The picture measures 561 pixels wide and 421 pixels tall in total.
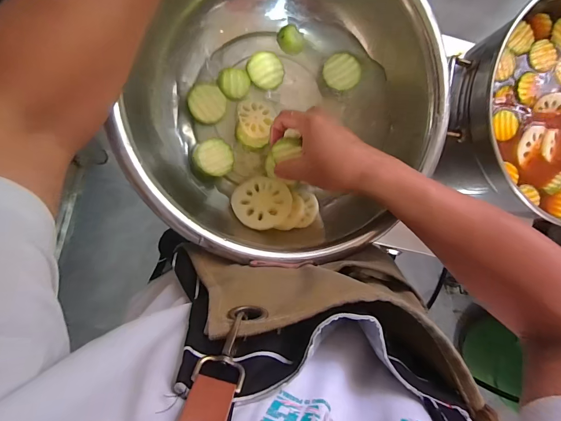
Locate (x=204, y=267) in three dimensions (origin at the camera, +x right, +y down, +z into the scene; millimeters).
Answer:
(-76, 57, 322)

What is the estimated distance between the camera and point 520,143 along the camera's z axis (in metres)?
0.54

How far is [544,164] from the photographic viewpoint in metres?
0.55

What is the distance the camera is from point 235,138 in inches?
16.91

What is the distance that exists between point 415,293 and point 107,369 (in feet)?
0.84

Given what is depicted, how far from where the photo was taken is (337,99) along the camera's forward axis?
0.44 meters

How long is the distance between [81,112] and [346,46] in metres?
0.35

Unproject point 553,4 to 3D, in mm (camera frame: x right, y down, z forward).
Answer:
(441, -333, 524)

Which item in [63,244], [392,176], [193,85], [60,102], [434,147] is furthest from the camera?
[63,244]

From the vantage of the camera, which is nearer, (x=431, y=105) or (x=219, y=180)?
(x=431, y=105)

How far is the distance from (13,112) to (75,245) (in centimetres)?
110.7

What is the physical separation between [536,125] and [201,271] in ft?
1.91

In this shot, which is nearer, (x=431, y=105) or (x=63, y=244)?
(x=431, y=105)

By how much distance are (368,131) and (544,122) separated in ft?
1.08

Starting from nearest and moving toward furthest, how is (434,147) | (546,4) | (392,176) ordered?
(392,176)
(434,147)
(546,4)

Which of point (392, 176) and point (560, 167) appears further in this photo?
point (560, 167)

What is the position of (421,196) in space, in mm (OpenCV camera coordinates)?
(132, -13, 303)

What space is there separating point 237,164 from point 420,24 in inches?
10.72

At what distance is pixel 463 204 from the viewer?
0.953ft

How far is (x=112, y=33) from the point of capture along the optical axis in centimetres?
24.2

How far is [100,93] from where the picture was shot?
25.3cm

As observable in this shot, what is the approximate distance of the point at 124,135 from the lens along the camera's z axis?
304mm

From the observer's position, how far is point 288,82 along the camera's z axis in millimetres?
445
